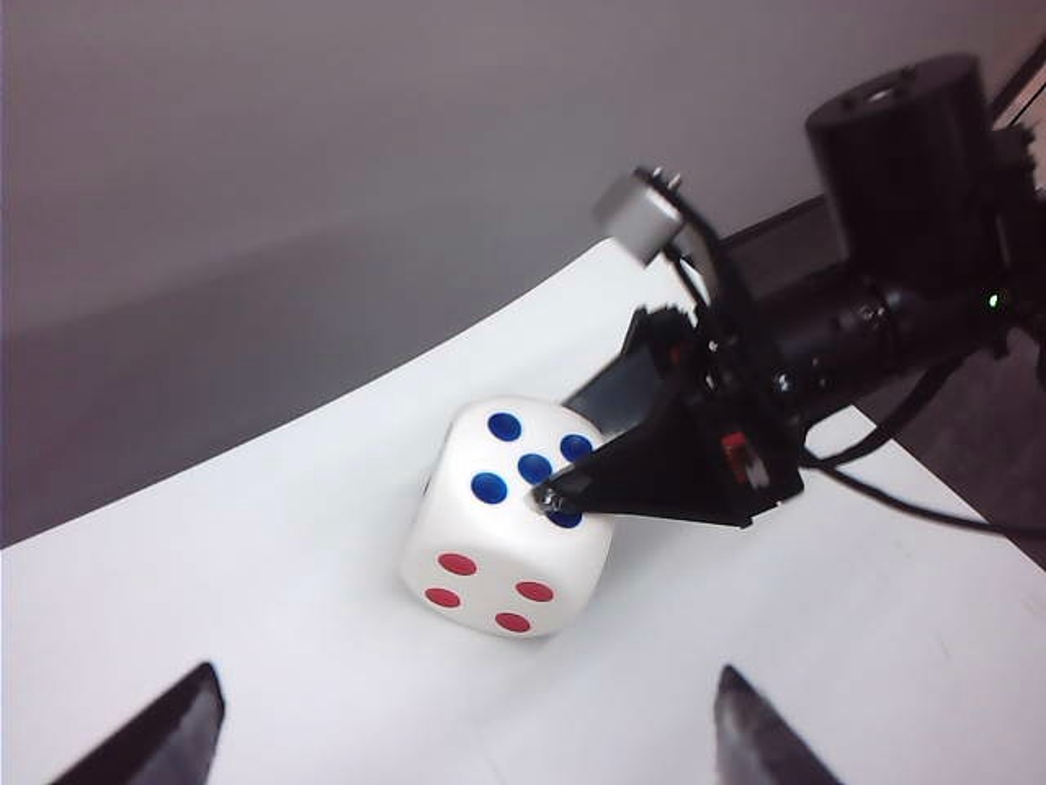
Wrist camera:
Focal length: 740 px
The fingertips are 231 millimetres off the table.
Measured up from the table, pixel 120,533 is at 0 millimetres.
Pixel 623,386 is 91 millimetres above the table.
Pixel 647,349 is 108 millimetres above the table.
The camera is 325 millimetres above the table.
